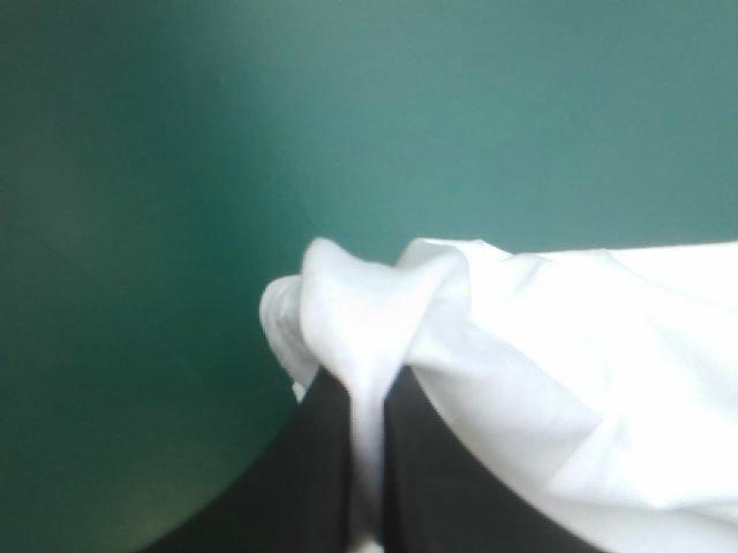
What is the Euclidean distance between the spot at <385, 442> and the spot at <130, 478>? [m] A rough figure will do. Format: JSON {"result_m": 0.19}
Is distance camera to the spot at <418, 203> smaller than 0.55 meters? Format: JSON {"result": true}
How far away from the viewer does the spot at <130, 478> sit? [m] A rough figure will do. Format: JSON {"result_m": 0.24}
What distance is the spot at <99, 384> from the camera at? [m] A rough figure will do. Format: JSON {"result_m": 0.25}
hey which is further back, the spot at <385, 442> or the spot at <301, 65>
Format: JSON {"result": "spot at <301, 65>"}
